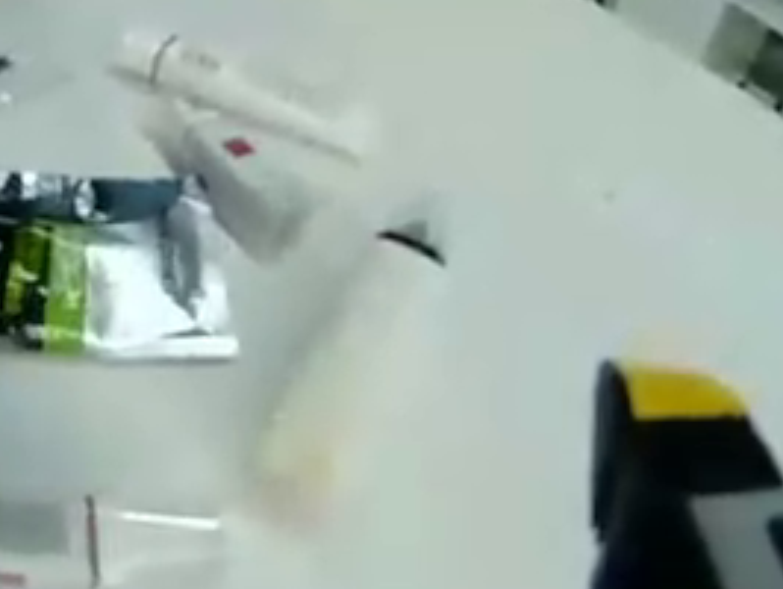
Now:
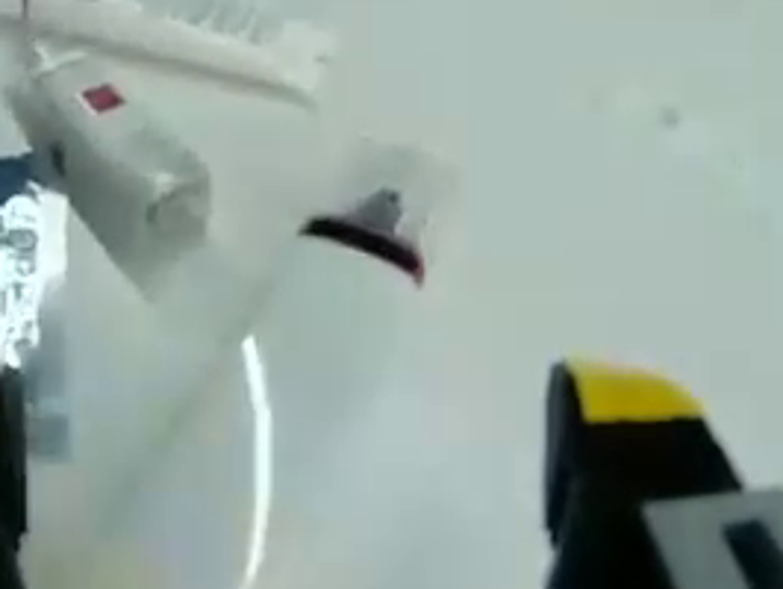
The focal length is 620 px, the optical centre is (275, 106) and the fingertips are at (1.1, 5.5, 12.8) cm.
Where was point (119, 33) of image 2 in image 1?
[233, 101]
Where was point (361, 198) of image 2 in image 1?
[404, 223]
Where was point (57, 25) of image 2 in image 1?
[186, 88]
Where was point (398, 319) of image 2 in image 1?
[437, 293]
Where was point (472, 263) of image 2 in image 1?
[474, 277]
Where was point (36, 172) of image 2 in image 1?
[188, 191]
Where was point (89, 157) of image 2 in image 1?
[237, 188]
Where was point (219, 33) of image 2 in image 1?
[303, 110]
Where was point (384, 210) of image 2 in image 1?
[422, 232]
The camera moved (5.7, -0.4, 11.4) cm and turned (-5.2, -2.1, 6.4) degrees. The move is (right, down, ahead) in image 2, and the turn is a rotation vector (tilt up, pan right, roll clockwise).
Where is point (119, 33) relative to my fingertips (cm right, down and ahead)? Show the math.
Same point in image 1: (233, 101)
Lens distortion: small
Corrected for the turn = (233, 101) rotated by (5.2, 2.1, -6.4) degrees = (252, 48)
Parallax in x = 252 - 119 = 133 px
Pixels from centre = 252 - 275 = -23 px
Depth = (focal length * move right - pixels from centre * move ahead) / parallax = (620 * 5.7 - (-23) * 11.4) / 133 = (3534 - (-262.2)) / 133 = 3796.2 / 133 = 28.5 cm
Right of the camera ≈ -7.4 cm
Down from the camera ≈ -3.4 cm
From the fingertips = (right, down, depth) - fingertips = (-7.4, -3.4, 28.5) - (1.1, 5.5, 12.8) = (-8.5, -8.9, 15.7) cm
If I closed now, would that point be between the fingertips? no
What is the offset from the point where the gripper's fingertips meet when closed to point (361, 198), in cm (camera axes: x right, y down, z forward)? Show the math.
Same point in image 1: (404, 223)
Lens distortion: too large to triangulate
Depth by eye ≈ 18.1 cm
Right of the camera = (x - centre x) * depth / focal length = (361 - 275) * 18.1 / 620 = 2.5 cm
Down from the camera = (y - centre y) * depth / focal length = (198 - 106) * 18.1 / 620 = 2.7 cm
From the fingertips = (right, down, depth) - fingertips = (2.5, 2.7, 18.1) - (1.1, 5.5, 12.8) = (1.4, -2.8, 5.3) cm
If I closed now, would that point be between the fingertips? no
